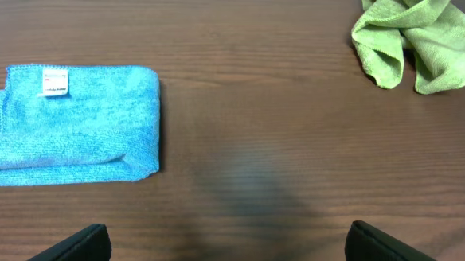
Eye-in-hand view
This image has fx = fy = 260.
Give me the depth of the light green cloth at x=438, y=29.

Maybe 12.1 inches.

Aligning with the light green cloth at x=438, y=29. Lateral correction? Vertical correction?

The offset is 10.1 inches right and 2.4 inches up.

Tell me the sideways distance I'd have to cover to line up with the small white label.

Should be 6.3 inches left.

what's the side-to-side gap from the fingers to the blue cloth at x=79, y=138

Something like 4.7 inches left.

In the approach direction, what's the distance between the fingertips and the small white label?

7.0 inches along the approach axis.

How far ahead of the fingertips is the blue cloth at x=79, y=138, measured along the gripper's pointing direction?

4.8 inches or so.

